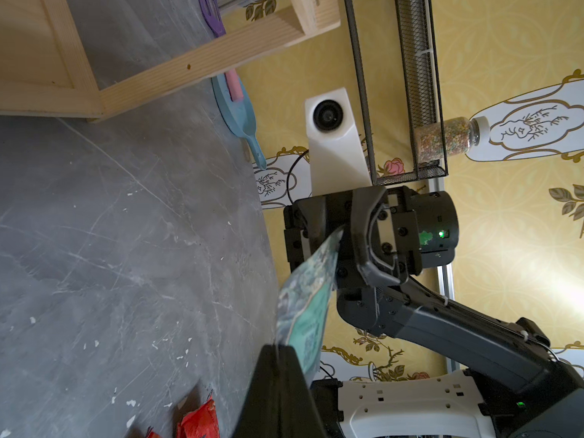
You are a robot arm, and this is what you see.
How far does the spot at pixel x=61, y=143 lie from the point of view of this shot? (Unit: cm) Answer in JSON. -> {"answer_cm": 19.6}
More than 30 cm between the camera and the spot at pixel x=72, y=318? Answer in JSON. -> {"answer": false}
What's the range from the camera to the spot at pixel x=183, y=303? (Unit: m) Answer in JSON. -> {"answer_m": 0.313}
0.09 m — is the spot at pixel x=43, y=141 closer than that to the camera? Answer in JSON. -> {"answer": false}
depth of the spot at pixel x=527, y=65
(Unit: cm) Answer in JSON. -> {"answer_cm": 53.9}
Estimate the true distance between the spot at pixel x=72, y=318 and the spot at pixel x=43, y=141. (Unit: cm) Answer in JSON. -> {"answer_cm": 13.1}
